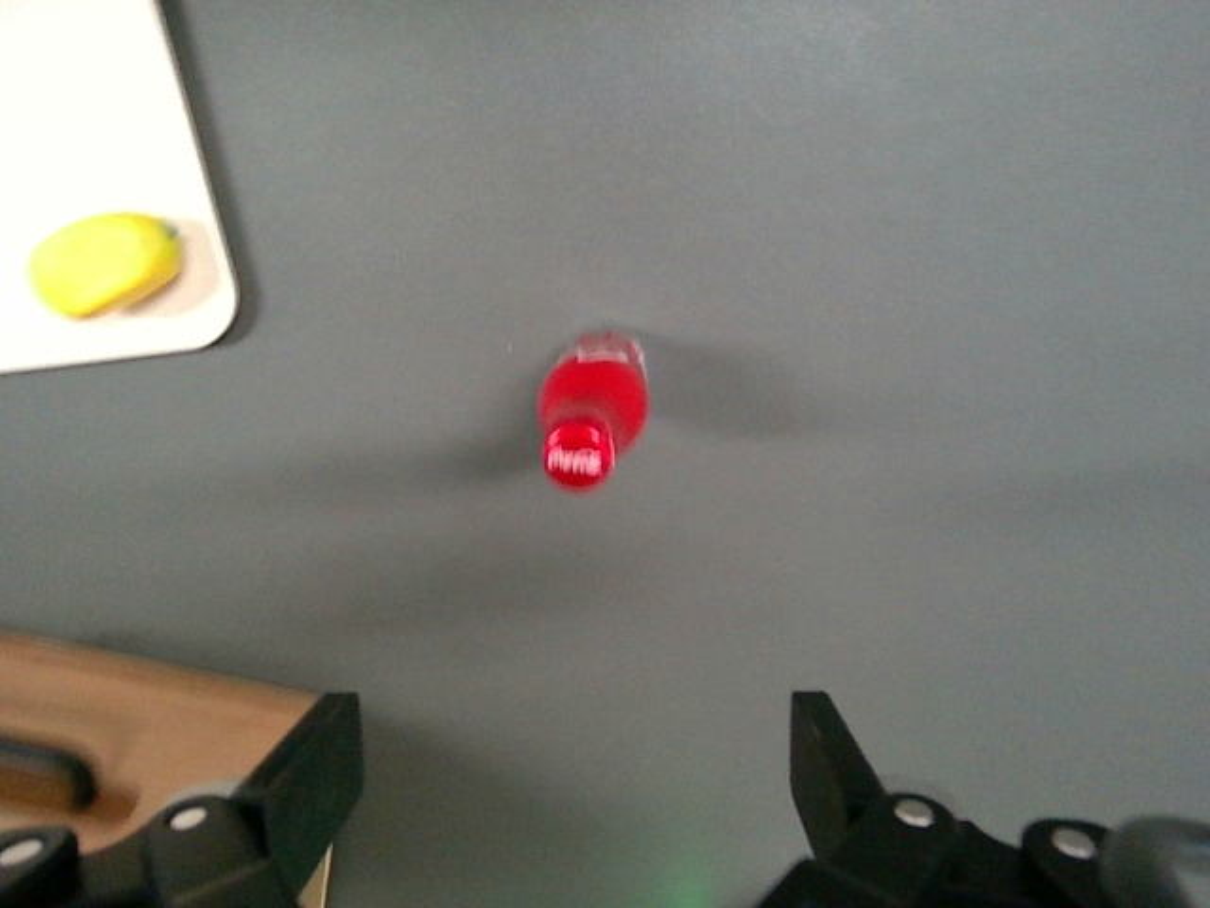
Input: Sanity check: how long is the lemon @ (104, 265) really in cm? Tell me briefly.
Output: around 8 centimeters
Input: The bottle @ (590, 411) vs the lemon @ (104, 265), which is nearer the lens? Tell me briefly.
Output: Looks like the bottle.
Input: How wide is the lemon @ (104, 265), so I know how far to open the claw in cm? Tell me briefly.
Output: 5 centimeters
